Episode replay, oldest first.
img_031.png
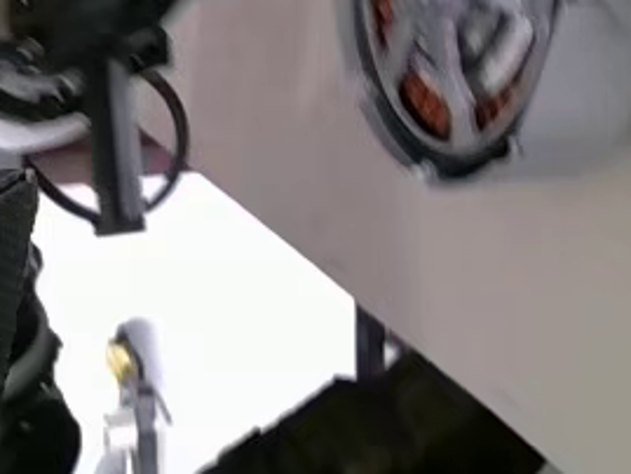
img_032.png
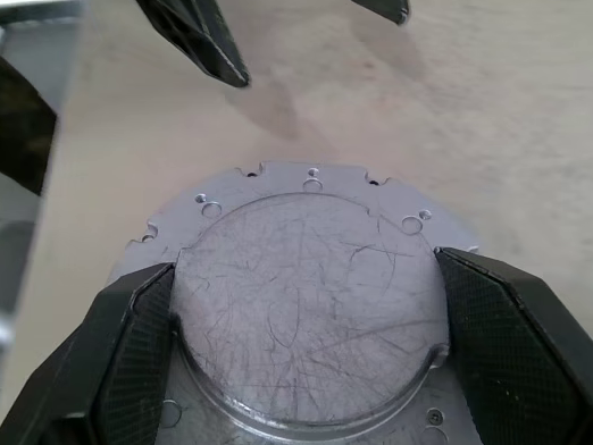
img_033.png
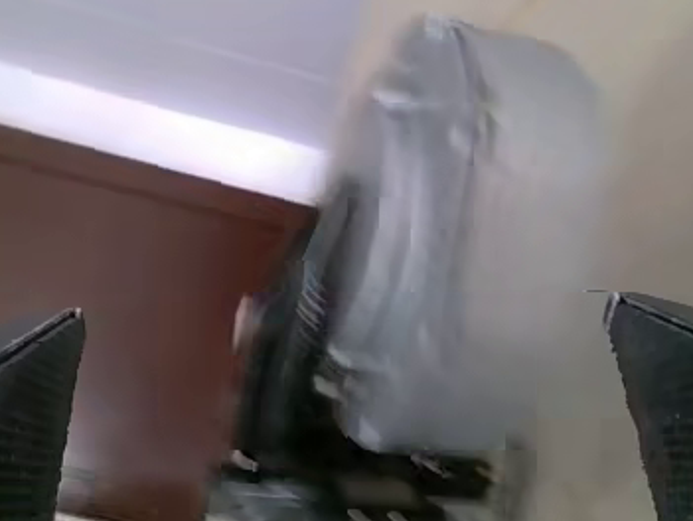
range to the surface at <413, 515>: 17 cm
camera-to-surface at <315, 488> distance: 17 cm
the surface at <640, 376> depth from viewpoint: 10 cm
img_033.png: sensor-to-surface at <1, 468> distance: 7 cm
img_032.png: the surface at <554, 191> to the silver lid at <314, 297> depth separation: 8 cm
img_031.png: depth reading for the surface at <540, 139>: 17 cm
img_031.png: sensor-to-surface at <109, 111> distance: 24 cm
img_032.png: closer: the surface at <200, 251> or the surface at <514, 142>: the surface at <200, 251>
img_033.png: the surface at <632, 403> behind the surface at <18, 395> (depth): 3 cm
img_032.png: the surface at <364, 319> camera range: 9 cm
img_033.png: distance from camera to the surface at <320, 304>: 15 cm
